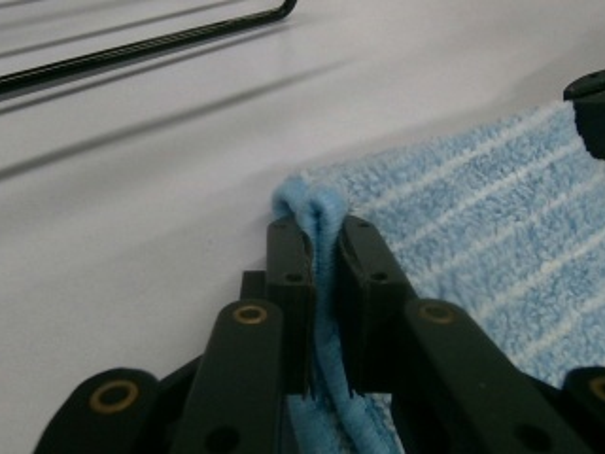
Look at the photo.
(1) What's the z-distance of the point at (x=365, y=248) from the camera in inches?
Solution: 3.4
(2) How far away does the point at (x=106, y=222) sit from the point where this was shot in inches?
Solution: 4.2
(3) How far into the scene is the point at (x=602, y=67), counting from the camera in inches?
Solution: 8.2
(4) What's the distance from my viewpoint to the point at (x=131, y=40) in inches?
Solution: 5.2
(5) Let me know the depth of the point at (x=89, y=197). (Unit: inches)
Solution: 4.3
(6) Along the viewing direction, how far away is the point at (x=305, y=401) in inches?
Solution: 3.4
